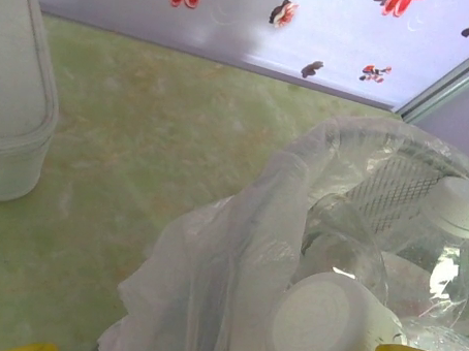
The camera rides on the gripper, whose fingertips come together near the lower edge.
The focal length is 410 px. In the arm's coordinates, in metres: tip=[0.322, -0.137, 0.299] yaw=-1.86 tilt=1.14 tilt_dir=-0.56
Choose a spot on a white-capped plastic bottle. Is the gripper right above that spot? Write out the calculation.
White-capped plastic bottle: pixel (431, 240)
Spot straight below the gripper: (197, 345)
Error right in the picture ≈ 0.145 m
Error up in the picture ≈ 0.077 m
Picture right, in the arm's axes = (cos(yaw), sin(yaw)) = (cos(-1.86), sin(-1.86)) = (-0.285, -0.958)
Picture up, in the arm's axes = (-sin(yaw), cos(yaw)) = (0.958, -0.285)
Move = error right × picture right + error up × picture up = 0.145 × (-0.285, -0.958) + 0.077 × (0.958, -0.285) = (0.032, -0.161) m
Goal = tip + move = (0.322, -0.137) + (0.032, -0.161) = (0.354, -0.298) m
Length of the move = √(0.032² + (-0.161)²) = 0.164 m
Lined up (within 0.02 m)? 0.164 ≥ 0.02, so no
